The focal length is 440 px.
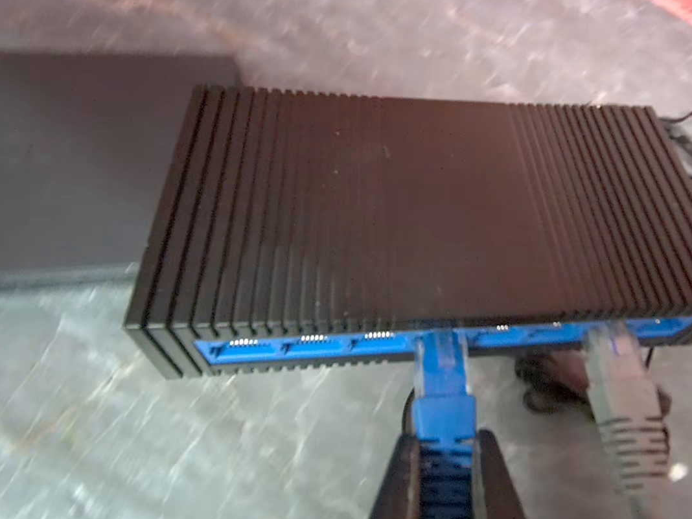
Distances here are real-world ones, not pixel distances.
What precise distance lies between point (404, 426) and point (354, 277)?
8.7cm

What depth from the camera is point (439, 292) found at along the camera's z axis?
98mm

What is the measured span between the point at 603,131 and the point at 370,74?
155 mm

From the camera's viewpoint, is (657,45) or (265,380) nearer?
(265,380)

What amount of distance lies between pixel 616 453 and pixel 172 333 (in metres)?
0.097

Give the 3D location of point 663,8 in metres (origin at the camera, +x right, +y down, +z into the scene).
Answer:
(0.236, -0.175, 0.270)

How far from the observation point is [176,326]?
0.097 meters

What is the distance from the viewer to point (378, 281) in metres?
0.100

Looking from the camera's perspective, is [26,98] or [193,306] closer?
[193,306]

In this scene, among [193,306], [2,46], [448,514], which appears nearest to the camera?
[448,514]

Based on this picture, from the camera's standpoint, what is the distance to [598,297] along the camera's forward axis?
3.70 inches

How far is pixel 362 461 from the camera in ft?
0.559

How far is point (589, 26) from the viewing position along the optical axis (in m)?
0.261

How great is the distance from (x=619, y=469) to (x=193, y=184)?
115 mm

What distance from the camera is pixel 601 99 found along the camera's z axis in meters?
0.236

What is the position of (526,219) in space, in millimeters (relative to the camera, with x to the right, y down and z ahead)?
(46, -9, 105)

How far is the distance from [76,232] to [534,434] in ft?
0.609

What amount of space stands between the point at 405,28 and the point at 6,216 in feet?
0.686

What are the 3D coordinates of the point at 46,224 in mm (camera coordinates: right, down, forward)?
(-104, -13, 182)

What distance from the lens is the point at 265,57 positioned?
0.816 ft

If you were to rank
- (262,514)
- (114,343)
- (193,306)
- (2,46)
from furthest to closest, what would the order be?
(2,46)
(114,343)
(262,514)
(193,306)

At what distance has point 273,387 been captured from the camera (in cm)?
18.2

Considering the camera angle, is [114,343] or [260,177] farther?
[114,343]
